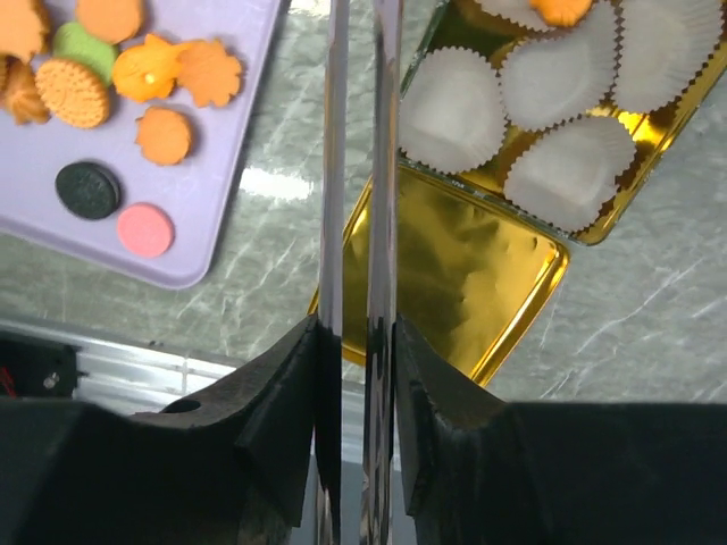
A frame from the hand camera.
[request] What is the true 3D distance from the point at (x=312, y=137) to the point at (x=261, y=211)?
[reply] 7.3 centimeters
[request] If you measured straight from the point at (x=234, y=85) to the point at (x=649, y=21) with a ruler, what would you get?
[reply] 26.9 centimeters
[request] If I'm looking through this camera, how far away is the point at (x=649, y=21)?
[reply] 26.9 centimeters
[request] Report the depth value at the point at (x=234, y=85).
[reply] 31.0 centimeters
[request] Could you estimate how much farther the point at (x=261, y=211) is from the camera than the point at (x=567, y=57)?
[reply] 7.9 centimeters
